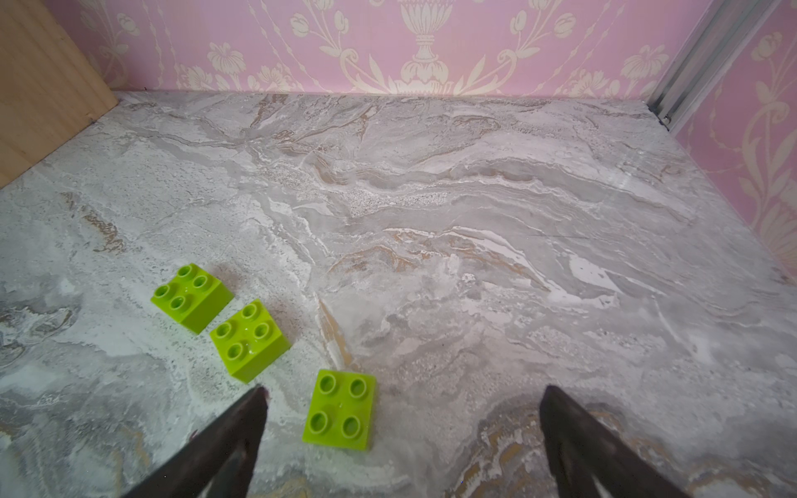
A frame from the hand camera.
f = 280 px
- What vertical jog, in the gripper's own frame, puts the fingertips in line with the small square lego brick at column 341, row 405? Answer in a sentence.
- It's 4.3 cm down.
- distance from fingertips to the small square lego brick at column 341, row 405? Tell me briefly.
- Around 6.0 cm, I'd say.
